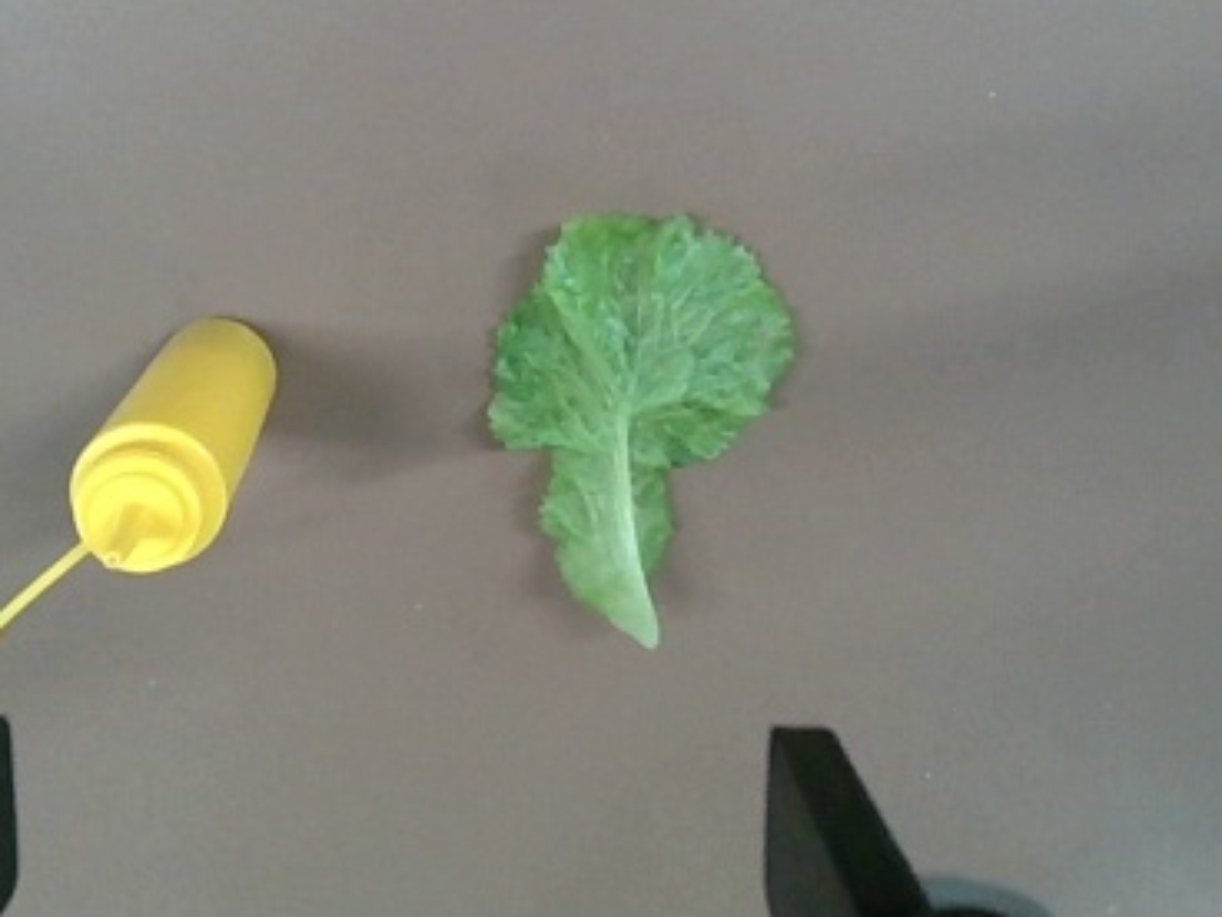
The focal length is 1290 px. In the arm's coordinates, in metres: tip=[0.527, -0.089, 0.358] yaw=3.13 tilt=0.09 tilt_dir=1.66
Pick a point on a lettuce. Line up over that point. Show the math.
Lettuce: at (635, 370)
Spot straight below the gripper: (442, 256)
Offset right in the image ≈ 0.076 m
Offset up in the image ≈ -0.043 m
Image right, in the arm's axes = (cos(yaw), sin(yaw)) = (cos(3.13), sin(3.13)) = (-1.000, 0.012)
Image up, in the arm's axes = (-sin(yaw), cos(yaw)) = (-0.012, -1.000)
Move = offset right × image right + offset up × image up = 0.076 × (-1.000, 0.012) + (-0.043) × (-0.012, -1.000) = (-0.075, 0.044) m
New position = tip + move = (0.527, -0.089) + (-0.075, 0.044) = (0.452, -0.045) m
Distance to move = √((-0.075)² + 0.044²) = 0.087 m
Lined up before the move (within 0.02 m)? 0.087 ≥ 0.02, so no
